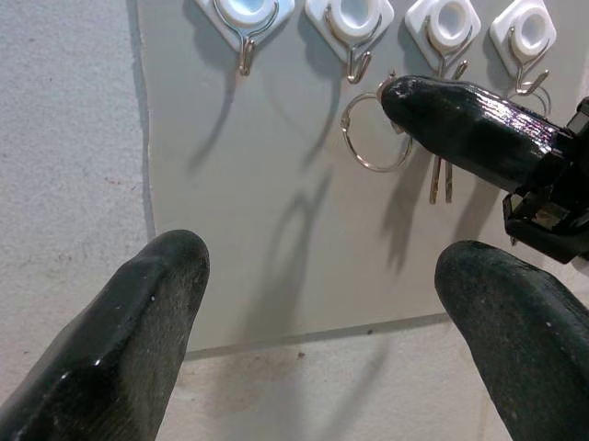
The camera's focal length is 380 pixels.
Operator: In the actual world, point (x=292, y=207) is how far from point (x=548, y=73) (mm)? Roughly is fine.
Robot: 204
Operator: How far away from the viewer does point (x=167, y=39) sit (mm)? Roughly is fine.
Robot: 187
Operator: Of point (x=292, y=207) and point (x=308, y=421), which sits deeper in the scene?
Robot: point (x=308, y=421)
Operator: What's the z-distance of point (x=64, y=52) from the camera (mm)? Roughly is fine.
Robot: 178
Operator: I need the depth offset of point (x=419, y=362) relative to point (x=548, y=73), please. Report lengths in mm. Roughly is fine.
Robot: 43
Operator: Tell me how far it is between point (x=308, y=421) and point (x=64, y=52). Report lengths in mm. Roughly is fine.
Robot: 283
Operator: Give me the depth of point (x=411, y=70). Report lengths in mm. Roughly is fine.
Robot: 227
